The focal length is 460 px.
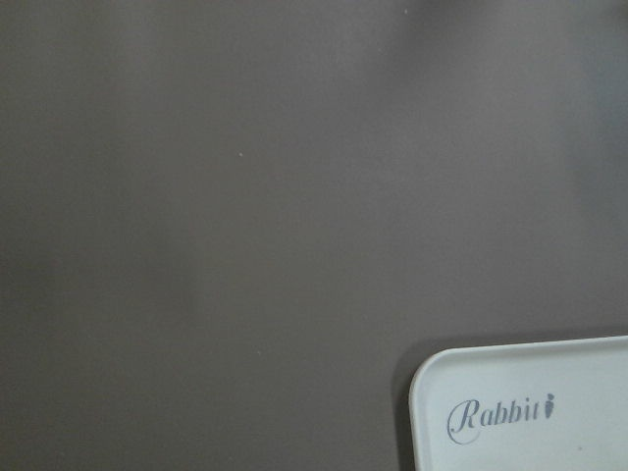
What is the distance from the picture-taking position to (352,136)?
336 mm

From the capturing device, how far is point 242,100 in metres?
0.320

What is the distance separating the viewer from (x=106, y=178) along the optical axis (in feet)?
0.940

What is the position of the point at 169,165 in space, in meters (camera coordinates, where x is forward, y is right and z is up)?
(0.298, -0.095, 0.048)

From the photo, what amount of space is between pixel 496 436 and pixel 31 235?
32.5 cm

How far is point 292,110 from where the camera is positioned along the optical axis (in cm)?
32.8

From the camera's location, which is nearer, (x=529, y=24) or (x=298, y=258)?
(x=298, y=258)

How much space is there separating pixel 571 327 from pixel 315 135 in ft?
0.792

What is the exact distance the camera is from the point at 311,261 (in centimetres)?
30.8

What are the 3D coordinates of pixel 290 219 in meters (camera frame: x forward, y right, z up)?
(0.311, -0.016, 0.013)

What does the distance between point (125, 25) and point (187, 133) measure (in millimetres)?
88

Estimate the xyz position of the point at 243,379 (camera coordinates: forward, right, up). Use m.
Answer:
(0.281, -0.044, -0.087)

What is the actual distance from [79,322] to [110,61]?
6.72 inches

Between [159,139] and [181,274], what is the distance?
90 mm

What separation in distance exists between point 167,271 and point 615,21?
465mm

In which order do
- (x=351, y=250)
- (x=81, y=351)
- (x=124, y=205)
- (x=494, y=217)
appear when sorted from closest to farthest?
(x=81, y=351)
(x=124, y=205)
(x=351, y=250)
(x=494, y=217)

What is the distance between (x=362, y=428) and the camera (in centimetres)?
29.2

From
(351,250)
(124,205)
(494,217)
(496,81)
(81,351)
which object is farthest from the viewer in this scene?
(496,81)

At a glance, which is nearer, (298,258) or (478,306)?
(298,258)

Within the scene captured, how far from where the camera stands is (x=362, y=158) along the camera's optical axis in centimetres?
33.4

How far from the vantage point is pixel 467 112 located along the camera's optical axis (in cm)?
36.5

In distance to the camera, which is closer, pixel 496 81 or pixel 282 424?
pixel 282 424

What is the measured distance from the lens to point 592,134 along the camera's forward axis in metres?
0.393
